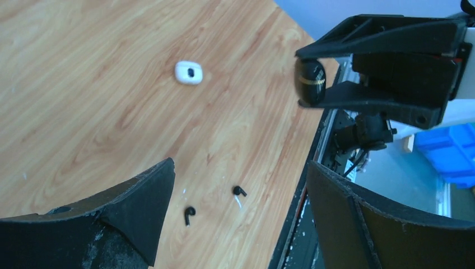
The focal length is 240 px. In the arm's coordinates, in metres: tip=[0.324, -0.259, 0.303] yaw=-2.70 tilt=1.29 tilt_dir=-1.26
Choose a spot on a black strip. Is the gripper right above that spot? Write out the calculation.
Black strip: pixel (281, 249)
Going straight down, the gripper lands at: (162, 203)
Error right in the picture ≈ 0.241 m
Error up in the picture ≈ -0.075 m
Picture right, in the arm's axes = (cos(yaw), sin(yaw)) = (cos(-2.70), sin(-2.70)) = (-0.904, -0.427)
Picture up, in the arm's axes = (-sin(yaw), cos(yaw)) = (0.427, -0.904)
Move = error right · picture right + error up · picture up = 0.241 · (-0.904, -0.427) + (-0.075) · (0.427, -0.904) = (-0.250, -0.035) m
Target = tip + move = (0.324, -0.259) + (-0.250, -0.035) = (0.074, -0.294) m
Distance to move = √((-0.250)² + (-0.035)²) = 0.252 m
Lined up (within 0.02 m)? 0.252 ≥ 0.02, so no
